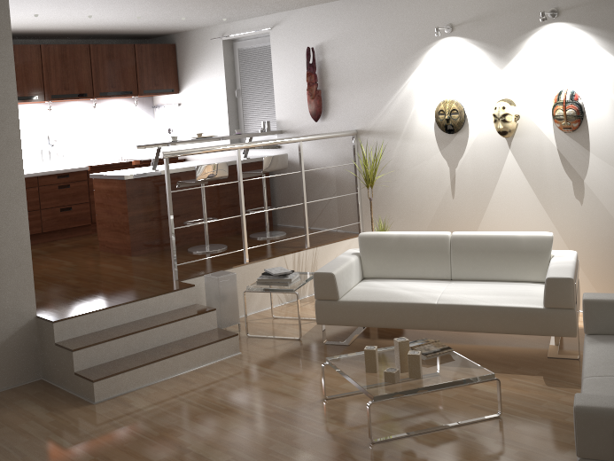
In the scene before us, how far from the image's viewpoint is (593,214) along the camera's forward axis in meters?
6.16

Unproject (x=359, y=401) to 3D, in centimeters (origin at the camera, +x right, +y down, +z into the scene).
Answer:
(31, 101, 484)

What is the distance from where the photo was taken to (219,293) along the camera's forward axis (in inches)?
245

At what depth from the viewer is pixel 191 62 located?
9.45 meters

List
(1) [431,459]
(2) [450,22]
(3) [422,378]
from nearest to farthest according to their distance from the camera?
(1) [431,459]
(3) [422,378]
(2) [450,22]

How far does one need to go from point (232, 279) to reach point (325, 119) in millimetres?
2420

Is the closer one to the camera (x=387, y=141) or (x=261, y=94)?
(x=387, y=141)

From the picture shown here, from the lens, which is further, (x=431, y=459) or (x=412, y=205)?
(x=412, y=205)

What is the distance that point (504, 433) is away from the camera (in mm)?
4305

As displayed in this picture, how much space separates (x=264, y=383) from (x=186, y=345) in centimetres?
73

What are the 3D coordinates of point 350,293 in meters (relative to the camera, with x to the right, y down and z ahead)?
(0.31, 0.46, 5.81)

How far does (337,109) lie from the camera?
7.85 metres

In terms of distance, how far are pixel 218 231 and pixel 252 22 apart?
2.40 metres

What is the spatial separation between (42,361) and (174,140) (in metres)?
2.77

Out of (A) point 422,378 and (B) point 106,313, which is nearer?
(A) point 422,378

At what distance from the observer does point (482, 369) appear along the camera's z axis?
178 inches

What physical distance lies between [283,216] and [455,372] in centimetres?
444

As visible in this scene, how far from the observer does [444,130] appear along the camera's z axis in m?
6.95

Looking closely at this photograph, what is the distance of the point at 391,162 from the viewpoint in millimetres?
7479

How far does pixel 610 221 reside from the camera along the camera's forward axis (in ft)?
19.9

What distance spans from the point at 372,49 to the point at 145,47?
3.29 m

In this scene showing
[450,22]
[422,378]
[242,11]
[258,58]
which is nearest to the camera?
[422,378]

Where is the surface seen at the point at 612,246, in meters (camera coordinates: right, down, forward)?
(2.32, 0.11, 6.10)
